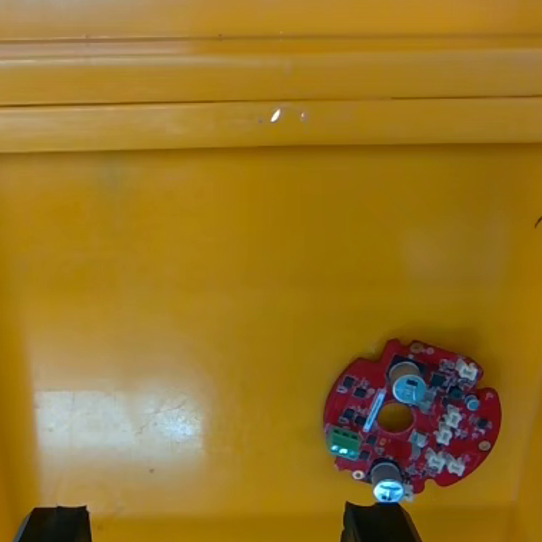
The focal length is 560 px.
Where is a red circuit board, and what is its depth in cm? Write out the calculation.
Pixel: (441, 429)
Edges: (334, 462), (480, 380)
Apparent size = sqrt((480 - 334)**2 + (462 - 380)**2) = 167 px
Physical size ~ 8.9 cm
Distance from the camera = focal length * physical size / apparent size = 560 * 8.9 / 167 = 29.8 cm
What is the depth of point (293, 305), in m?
0.28
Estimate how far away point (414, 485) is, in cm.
31.0
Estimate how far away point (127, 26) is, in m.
0.24
